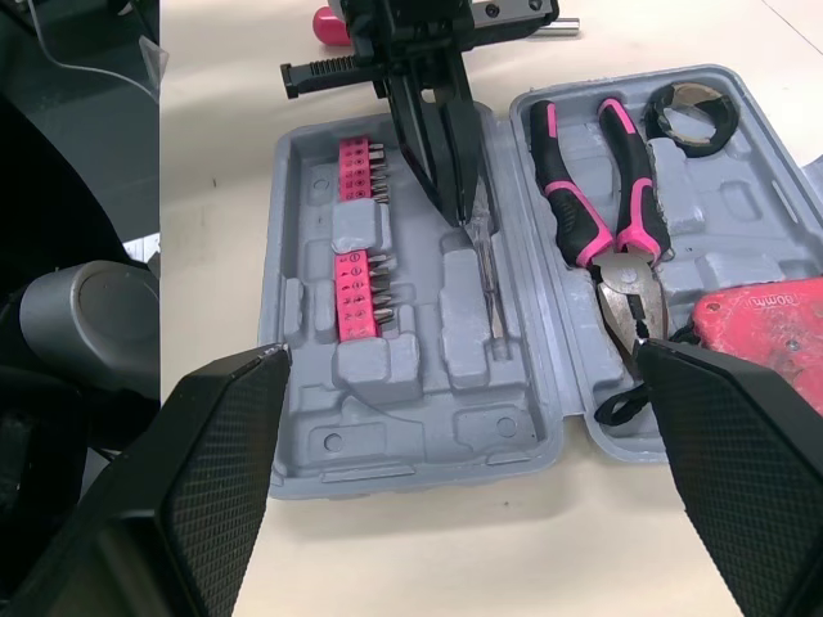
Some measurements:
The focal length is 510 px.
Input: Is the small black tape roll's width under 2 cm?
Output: No.
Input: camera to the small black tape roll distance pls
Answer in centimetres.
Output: 25.6 cm.
